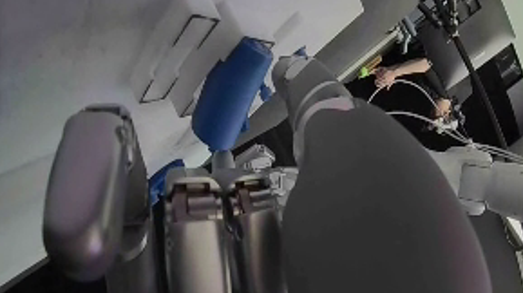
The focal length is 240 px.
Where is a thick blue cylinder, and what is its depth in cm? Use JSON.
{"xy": [227, 98], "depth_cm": 13.8}
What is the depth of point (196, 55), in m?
0.118
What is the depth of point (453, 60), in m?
1.229
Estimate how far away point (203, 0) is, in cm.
9.9
